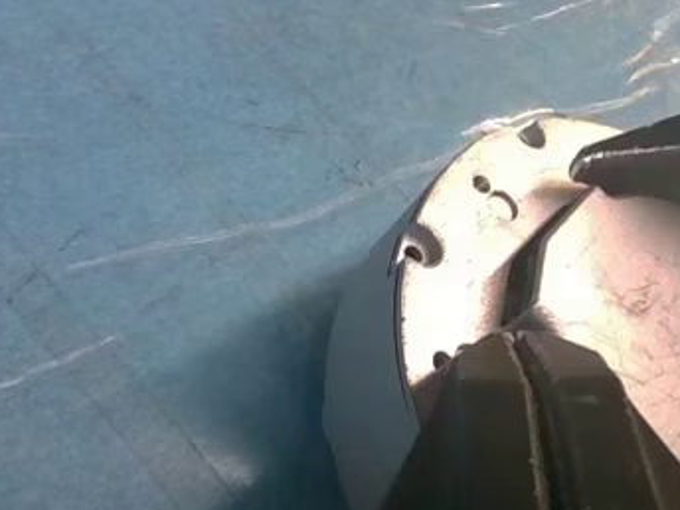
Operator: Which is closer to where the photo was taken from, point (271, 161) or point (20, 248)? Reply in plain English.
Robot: Depth-wise, of point (271, 161) and point (20, 248), the nearer is point (20, 248).
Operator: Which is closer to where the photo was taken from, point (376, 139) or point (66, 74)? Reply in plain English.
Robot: Depth-wise, of point (376, 139) and point (66, 74), the nearer is point (66, 74).
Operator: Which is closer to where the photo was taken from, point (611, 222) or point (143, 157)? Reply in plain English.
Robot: Depth-wise, of point (611, 222) and point (143, 157), the nearer is point (611, 222).
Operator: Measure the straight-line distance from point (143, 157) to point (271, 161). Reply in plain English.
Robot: The distance of point (143, 157) from point (271, 161) is about 0.026 metres.
